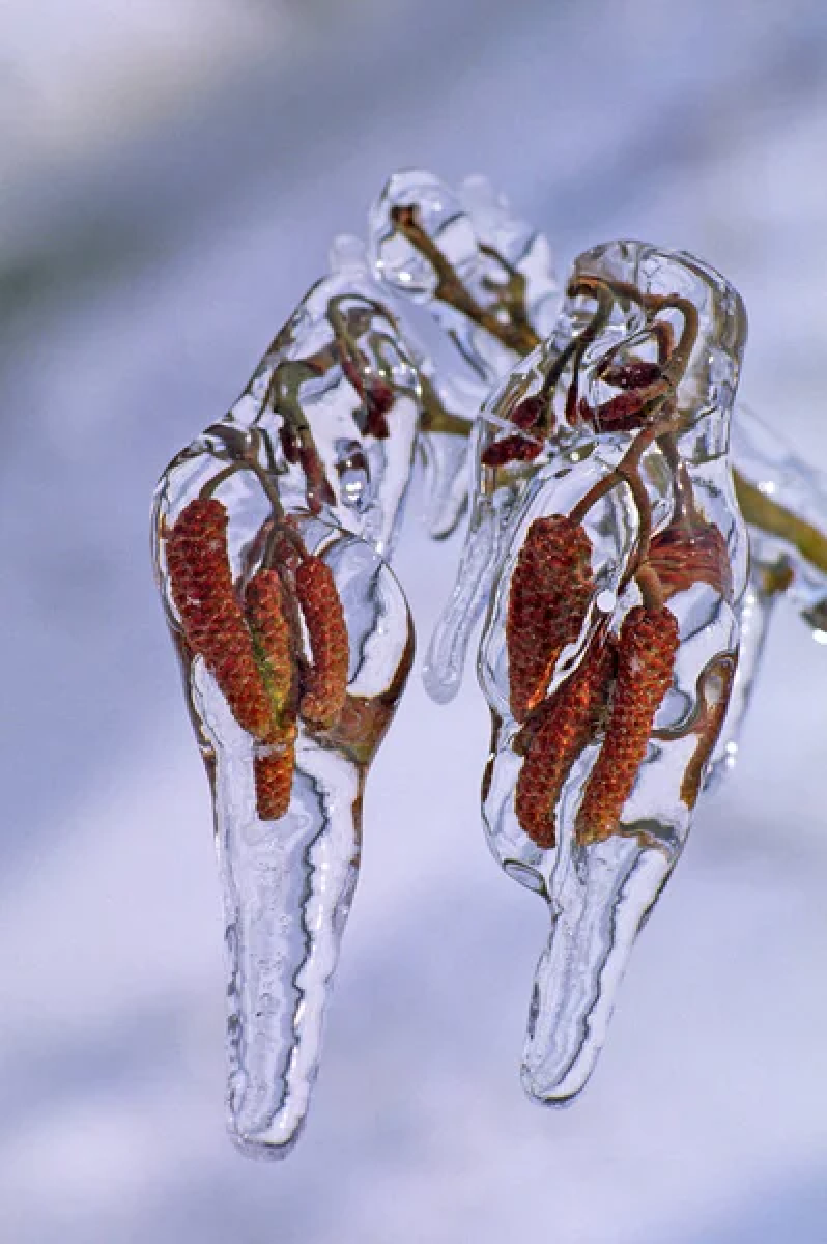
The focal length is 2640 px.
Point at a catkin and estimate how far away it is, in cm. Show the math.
Pixel: (216, 610)
Endpoints: (185, 506), (255, 737)
Apparent span = √((255 − 185)² + (737 − 506)²) = 241 px
True span ≈ 2.8 cm
Distance from the camera = focal length × true span ÷ apparent span = 2640 × 2.8 ÷ 241 = 30.7 cm
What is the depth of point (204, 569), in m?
0.310
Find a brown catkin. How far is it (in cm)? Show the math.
Pixel: (278, 691)
Endpoints: (268, 569), (278, 815)
Apparent span = √((278 − 268)² + (815 − 569)²) = 246 px
True span ≈ 2.9 cm
Distance from the camera = focal length × true span ÷ apparent span = 2640 × 2.9 ÷ 246 = 31.1 cm
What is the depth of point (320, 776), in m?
0.310
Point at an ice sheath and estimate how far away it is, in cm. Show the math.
Pixel: (340, 683)
Endpoints: (260, 1155), (347, 247)
Apparent span = √((347 − 260)² + (1155 − 247)²) = 912 px
True span ≈ 10.7 cm
Distance from the camera = focal length × true span ÷ apparent span = 2640 × 10.7 ÷ 912 = 31.0 cm
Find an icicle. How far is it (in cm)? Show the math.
Pixel: (622, 629)
Endpoints: (560, 1101), (653, 249)
Apparent span = √((653 − 560)² + (1101 − 249)²) = 857 px
True span ≈ 9.7 cm
Distance from the camera = focal length × true span ÷ apparent span = 2640 × 9.7 ÷ 857 = 29.9 cm
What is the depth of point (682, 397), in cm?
31.0
